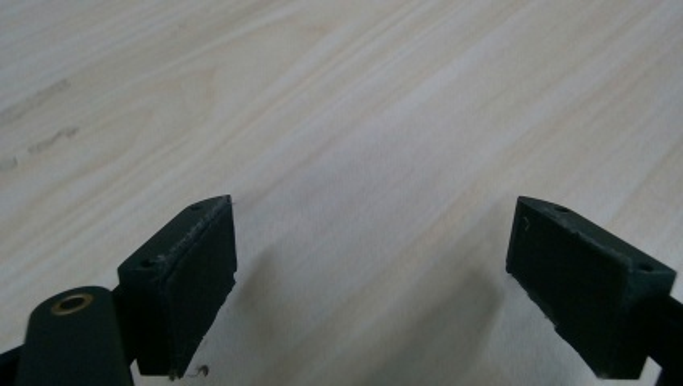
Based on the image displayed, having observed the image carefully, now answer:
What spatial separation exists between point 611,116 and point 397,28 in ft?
0.308

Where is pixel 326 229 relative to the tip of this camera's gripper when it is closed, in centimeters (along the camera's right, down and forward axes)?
(-1.5, 0.5, 0.4)

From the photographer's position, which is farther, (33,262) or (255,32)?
(255,32)

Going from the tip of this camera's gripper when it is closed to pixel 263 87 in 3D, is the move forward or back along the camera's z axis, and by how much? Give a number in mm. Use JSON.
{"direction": "forward", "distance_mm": 31}

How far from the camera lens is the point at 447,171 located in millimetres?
126

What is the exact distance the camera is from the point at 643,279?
0.060 meters

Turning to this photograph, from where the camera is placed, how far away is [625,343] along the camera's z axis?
0.063 m

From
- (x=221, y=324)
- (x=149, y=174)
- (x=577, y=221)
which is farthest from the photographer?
(x=149, y=174)

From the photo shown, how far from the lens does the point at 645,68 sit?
0.469 ft

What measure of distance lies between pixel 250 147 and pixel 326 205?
0.038 metres

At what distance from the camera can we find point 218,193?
0.125 metres

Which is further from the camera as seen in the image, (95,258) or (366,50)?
(366,50)

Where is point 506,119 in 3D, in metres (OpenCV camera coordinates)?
(0.064, -0.028, 0.134)

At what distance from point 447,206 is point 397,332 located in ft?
0.147

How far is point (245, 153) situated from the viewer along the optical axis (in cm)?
13.1

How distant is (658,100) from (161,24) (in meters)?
0.214

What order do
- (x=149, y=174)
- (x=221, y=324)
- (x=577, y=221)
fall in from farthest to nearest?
(x=149, y=174)
(x=221, y=324)
(x=577, y=221)

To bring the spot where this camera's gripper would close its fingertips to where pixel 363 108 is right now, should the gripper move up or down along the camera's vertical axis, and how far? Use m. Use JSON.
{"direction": "up", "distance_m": 0.041}

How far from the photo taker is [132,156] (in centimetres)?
13.2

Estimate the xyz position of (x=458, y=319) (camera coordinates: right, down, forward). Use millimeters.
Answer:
(35, 38, 104)

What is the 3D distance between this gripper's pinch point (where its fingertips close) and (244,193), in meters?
0.046

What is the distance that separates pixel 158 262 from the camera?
6.3cm

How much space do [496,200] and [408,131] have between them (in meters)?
0.041

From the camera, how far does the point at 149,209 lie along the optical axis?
0.122 metres

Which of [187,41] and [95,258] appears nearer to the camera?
[95,258]

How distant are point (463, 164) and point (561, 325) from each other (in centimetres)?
6.4

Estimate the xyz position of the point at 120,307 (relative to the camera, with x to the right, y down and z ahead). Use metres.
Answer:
(-0.040, 0.021, 0.063)
